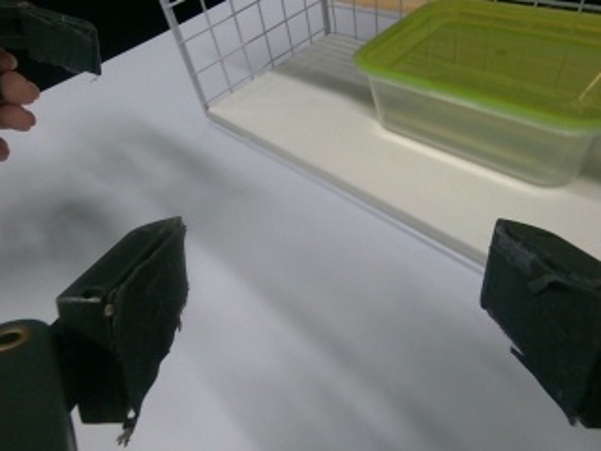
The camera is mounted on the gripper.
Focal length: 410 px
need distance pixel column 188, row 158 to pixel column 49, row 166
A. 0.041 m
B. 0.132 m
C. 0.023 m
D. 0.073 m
B
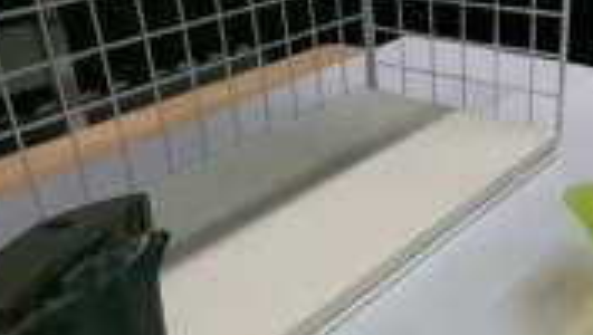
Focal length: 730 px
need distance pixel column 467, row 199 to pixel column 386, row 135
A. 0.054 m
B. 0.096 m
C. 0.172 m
B
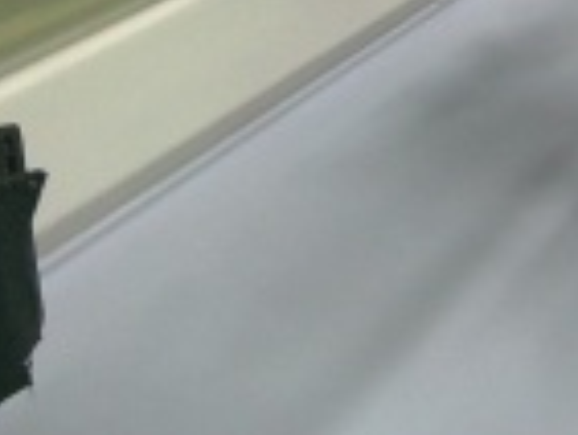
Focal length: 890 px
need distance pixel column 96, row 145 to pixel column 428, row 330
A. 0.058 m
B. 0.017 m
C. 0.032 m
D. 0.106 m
D
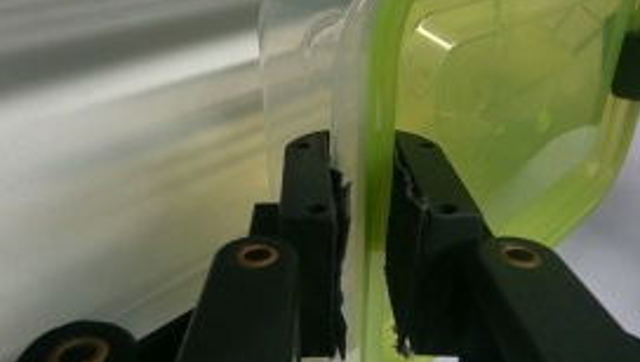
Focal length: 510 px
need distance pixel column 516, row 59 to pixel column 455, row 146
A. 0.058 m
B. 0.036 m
B
